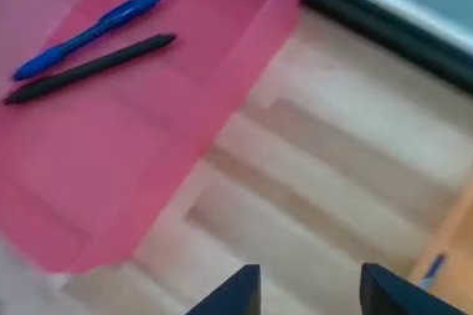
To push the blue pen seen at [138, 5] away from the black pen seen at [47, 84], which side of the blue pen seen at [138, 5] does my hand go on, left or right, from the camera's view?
Left

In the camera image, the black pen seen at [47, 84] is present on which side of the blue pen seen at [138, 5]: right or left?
Left

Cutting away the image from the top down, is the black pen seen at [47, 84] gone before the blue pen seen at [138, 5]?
No

